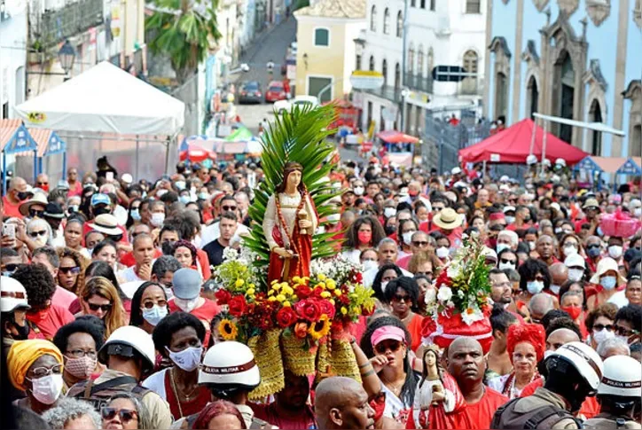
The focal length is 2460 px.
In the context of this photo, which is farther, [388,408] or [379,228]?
[379,228]

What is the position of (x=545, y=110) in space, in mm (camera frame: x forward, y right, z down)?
(71381, 6513, -3032)

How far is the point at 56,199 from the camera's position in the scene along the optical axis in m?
29.5

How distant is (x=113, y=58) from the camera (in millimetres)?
78212

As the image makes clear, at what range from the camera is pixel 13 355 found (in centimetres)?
1227

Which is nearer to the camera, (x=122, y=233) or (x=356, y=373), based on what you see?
(x=356, y=373)

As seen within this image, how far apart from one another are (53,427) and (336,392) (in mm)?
1638

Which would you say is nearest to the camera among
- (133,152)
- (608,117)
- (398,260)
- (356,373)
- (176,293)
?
(356,373)

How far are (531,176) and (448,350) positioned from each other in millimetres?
37032

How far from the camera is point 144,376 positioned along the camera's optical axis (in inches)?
555

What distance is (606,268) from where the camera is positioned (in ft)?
73.7

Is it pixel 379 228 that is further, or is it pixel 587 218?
pixel 587 218

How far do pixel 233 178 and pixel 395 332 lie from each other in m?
24.7

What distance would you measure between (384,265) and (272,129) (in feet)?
17.1

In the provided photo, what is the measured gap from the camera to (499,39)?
259ft

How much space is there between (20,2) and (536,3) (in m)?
28.8

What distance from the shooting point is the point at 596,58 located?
2564 inches

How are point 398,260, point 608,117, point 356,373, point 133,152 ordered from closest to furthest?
point 356,373, point 398,260, point 133,152, point 608,117

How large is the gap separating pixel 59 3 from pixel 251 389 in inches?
1942

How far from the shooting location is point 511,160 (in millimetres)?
51592

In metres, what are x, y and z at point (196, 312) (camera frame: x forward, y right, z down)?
(17.17, -0.87, 0.68)

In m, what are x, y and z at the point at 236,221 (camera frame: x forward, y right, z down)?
(23.97, -0.82, 0.06)

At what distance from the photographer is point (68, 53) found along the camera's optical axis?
5150 cm
